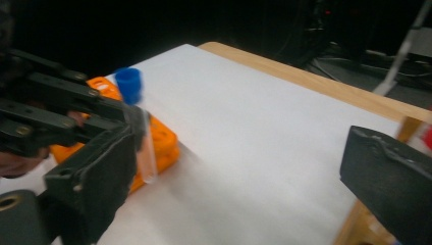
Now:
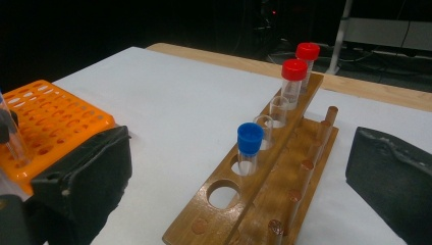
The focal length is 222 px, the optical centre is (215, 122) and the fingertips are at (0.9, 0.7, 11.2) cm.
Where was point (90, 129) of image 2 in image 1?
[155, 147]
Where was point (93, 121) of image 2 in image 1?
[157, 139]
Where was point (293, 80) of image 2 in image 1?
out of view
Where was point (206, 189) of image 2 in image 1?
out of view
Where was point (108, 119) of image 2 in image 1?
[171, 138]
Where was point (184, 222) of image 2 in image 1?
out of view
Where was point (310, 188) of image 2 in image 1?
out of view
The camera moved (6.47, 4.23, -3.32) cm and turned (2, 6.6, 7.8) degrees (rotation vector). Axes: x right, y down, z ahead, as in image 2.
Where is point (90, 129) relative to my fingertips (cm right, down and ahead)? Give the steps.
In image 1: (155, 147)
Lens distortion: small
With the camera's turn undone = (155, 147) rotated by (-2, -6.6, -7.8) degrees = (131, 166)
Shift in x = 131 - 90 = 41 px
Pixels from centre = 131 - 215 = -84 px
Depth = (focal length * move right - pixels from centre * move ahead) / shift = (222 * 6.47 - (-84) * (-3.32)) / 41 = (1436.34 - 278.88) / 41 = 1157.46 / 41 = 28.2 cm
Right of the camera ≈ -16.0 cm
Down from the camera ≈ 0.9 cm
Offset = (right, down, depth) - fingertips = (-16.0, 0.9, 28.2) - (0.9, 0.7, 11.2) = (-16.9, 0.2, 17.0) cm
Would closing now pinch that exact spot? no
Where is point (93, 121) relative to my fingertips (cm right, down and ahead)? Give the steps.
In image 1: (157, 139)
Lens distortion: small
With the camera's turn undone = (157, 139) rotated by (-2, -6.6, -7.8) degrees = (132, 157)
Shift in x = 132 - 93 = 39 px
Pixels from centre = 132 - 215 = -83 px
Depth = (focal length * move right - pixels from centre * move ahead) / shift = (222 * 6.47 - (-83) * (-3.32)) / 39 = (1436.34 - 275.56) / 39 = 1160.78 / 39 = 29.8 cm
Right of the camera ≈ -16.6 cm
Down from the camera ≈ 0.0 cm
Offset = (right, down, depth) - fingertips = (-16.6, 0.0, 29.8) - (0.9, 0.7, 11.2) = (-17.5, -0.7, 18.6) cm
Would closing now pinch that exact spot? no
